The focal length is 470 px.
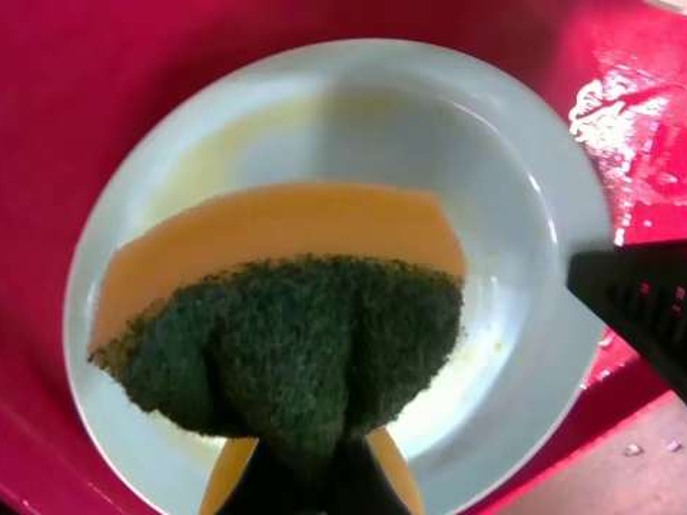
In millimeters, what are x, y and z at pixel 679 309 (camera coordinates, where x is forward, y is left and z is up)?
(157, -110, -17)

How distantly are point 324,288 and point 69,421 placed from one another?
0.14 meters

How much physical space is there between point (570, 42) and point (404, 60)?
0.06 metres

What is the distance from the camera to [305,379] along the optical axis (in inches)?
2.67

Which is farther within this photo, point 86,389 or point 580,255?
point 580,255

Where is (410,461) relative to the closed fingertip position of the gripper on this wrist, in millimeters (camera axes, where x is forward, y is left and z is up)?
(104, -34, -53)

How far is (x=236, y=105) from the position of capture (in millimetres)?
135

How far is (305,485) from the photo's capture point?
0.06 metres

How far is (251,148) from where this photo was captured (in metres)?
0.14

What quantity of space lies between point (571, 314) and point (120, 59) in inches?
7.12

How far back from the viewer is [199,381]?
0.07 meters

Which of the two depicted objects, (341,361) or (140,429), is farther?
(140,429)

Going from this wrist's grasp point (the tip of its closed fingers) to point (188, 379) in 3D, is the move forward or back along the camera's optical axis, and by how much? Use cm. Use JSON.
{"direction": "back", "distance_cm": 2.8}

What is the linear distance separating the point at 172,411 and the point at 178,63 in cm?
10.6

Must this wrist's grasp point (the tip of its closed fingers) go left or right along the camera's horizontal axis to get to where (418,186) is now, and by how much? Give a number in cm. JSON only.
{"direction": "right", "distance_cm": 3.2}

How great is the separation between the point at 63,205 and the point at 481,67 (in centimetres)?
13.6

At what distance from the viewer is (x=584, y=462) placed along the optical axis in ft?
0.77

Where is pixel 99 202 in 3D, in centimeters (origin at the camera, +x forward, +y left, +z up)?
(13.3, 7.2, 1.6)

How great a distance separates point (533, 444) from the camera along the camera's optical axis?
19.4 cm

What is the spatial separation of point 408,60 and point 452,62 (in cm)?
1.4

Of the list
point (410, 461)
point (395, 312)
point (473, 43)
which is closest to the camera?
point (395, 312)

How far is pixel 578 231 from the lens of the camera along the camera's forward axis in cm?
17.2

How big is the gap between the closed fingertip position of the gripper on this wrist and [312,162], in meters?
0.08

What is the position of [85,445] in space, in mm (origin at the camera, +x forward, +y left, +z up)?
(163, 94, -69)

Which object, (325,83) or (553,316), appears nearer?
(325,83)

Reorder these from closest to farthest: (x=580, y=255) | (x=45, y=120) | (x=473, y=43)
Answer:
(x=45, y=120) < (x=473, y=43) < (x=580, y=255)

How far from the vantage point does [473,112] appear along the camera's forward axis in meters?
0.15
